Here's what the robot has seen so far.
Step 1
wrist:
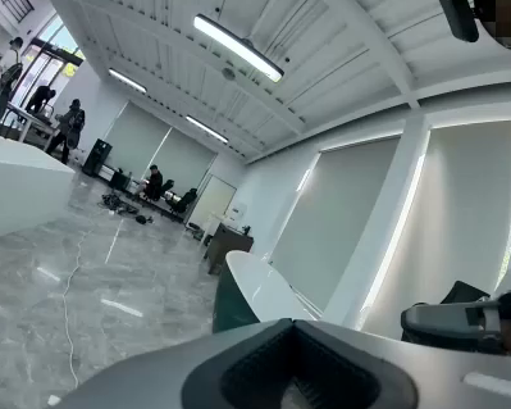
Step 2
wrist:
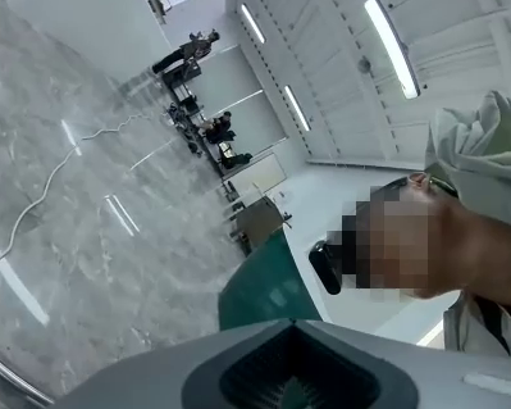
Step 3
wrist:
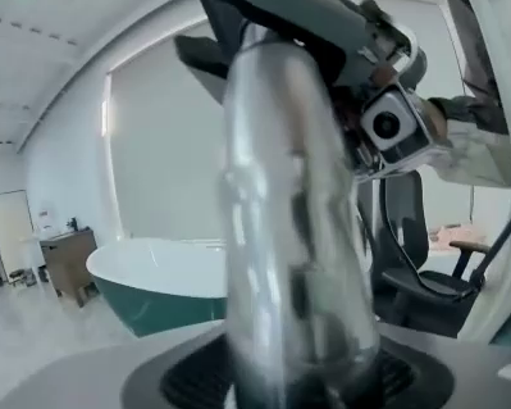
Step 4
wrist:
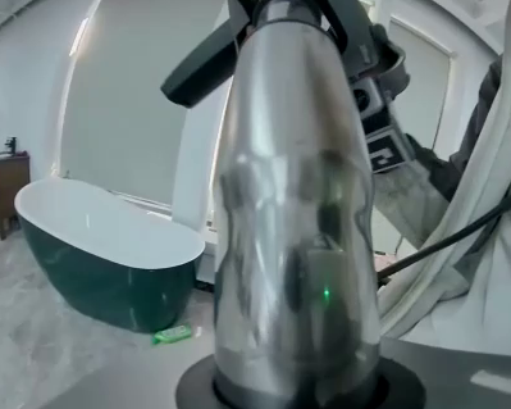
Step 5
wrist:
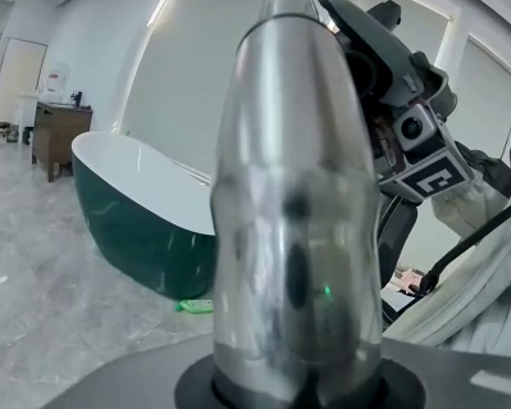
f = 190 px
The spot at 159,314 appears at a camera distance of 0.94 meters.
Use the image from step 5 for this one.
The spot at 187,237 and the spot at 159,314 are 0.51 meters apart.
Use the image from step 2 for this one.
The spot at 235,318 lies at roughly 0.99 meters from the camera.
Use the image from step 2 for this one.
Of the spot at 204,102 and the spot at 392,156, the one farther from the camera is the spot at 204,102.
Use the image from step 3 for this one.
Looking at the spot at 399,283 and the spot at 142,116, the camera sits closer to the spot at 399,283.
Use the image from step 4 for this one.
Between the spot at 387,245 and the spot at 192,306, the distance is 1.73 meters.
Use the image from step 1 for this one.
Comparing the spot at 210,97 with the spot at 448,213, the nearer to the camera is the spot at 448,213.
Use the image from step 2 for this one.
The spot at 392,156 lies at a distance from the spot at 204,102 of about 5.63 meters.
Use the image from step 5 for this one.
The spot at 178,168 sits 1.51 meters from the camera.
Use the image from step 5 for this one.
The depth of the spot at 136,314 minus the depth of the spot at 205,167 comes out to -0.85 meters.
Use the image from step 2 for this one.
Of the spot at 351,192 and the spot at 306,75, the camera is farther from the spot at 306,75.
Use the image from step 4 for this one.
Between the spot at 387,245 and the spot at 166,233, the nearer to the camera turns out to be the spot at 166,233.
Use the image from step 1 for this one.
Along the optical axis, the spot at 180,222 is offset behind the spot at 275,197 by 1.84 meters.
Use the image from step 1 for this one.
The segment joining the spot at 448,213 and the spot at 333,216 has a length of 1.28 meters.
